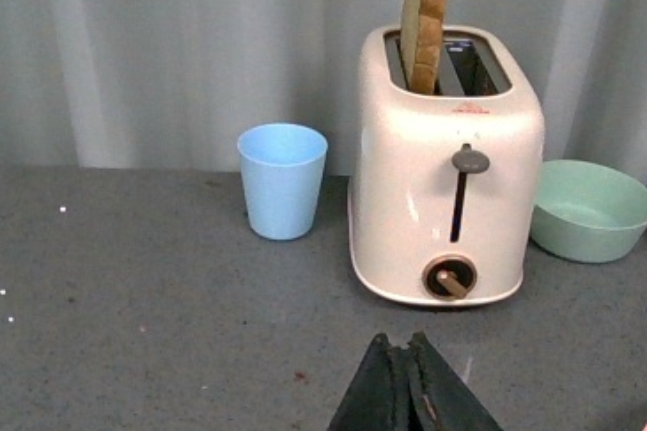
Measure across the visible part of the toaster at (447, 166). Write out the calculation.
Real span ≈ 12.9 cm
Opposite edges: (356, 158), (538, 174)
Span in pixels = √((538 − 356)² + (174 − 158)²) = 183 px
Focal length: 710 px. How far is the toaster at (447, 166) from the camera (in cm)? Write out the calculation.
Depth = focal length × real span ÷ span in pixels = 710 × 12.9 ÷ 183 = 50.0 cm
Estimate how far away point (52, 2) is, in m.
0.634
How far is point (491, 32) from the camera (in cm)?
69.0
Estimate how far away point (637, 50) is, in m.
0.686
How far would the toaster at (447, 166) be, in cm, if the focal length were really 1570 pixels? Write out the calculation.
Depth = focal length × real span ÷ span in pixels = 1570 × 12.9 ÷ 183 = 110.7 cm
